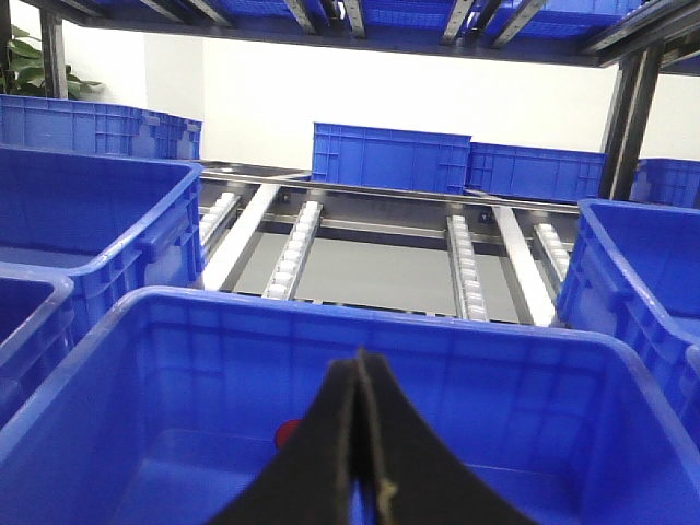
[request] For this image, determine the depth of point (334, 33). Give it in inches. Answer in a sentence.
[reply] Point (334, 33) lies at roughly 76.9in from the camera.
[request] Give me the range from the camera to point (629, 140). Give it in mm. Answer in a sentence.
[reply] From the lens, point (629, 140) is about 1770mm away.
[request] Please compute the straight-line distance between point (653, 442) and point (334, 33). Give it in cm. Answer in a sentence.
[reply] The real-world distance between point (653, 442) and point (334, 33) is approximately 184.0cm.
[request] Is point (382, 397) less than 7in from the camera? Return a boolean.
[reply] True
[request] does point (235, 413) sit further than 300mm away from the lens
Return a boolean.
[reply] True
